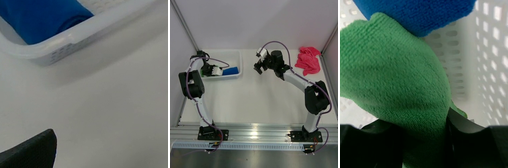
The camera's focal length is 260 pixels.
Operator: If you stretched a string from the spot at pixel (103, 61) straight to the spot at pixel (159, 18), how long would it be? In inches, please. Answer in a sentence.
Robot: Going straight from the spot at pixel (103, 61) to the spot at pixel (159, 18) covers 5 inches.
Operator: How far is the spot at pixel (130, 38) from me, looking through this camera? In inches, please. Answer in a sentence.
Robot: The depth of the spot at pixel (130, 38) is 16 inches.
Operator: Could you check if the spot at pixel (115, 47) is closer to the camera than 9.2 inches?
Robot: nope
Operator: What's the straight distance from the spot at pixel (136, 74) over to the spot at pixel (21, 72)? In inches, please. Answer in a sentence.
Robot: From the spot at pixel (136, 74) to the spot at pixel (21, 72) it is 6 inches.
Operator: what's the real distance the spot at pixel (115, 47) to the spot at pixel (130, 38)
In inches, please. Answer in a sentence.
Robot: From the spot at pixel (115, 47) to the spot at pixel (130, 38) it is 1 inch.
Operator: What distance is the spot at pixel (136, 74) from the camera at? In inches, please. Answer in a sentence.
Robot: The spot at pixel (136, 74) appears at a camera distance of 15 inches.
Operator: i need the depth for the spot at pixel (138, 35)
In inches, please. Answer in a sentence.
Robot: From the look of it, the spot at pixel (138, 35) is 16 inches from the camera.
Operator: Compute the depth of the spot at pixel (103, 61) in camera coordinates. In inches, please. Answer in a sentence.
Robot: From where the picture was taken, the spot at pixel (103, 61) is about 15 inches away.
